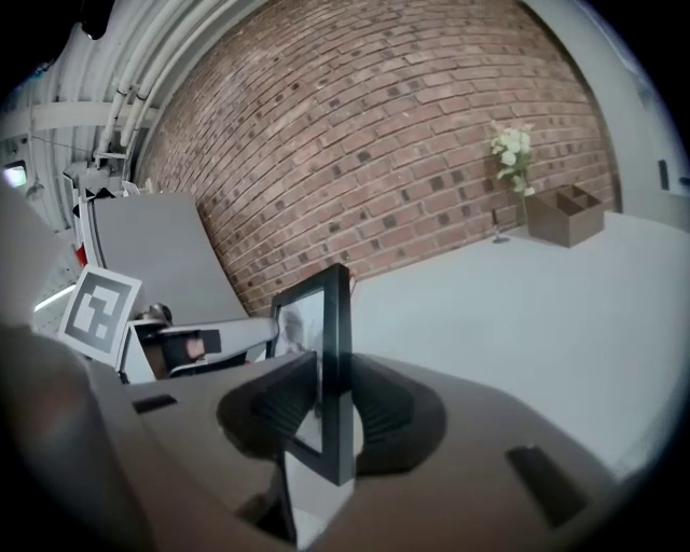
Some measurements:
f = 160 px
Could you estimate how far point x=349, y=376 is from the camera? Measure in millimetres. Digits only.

104

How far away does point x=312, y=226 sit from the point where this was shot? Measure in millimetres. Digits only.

592

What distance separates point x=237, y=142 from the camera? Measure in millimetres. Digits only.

531

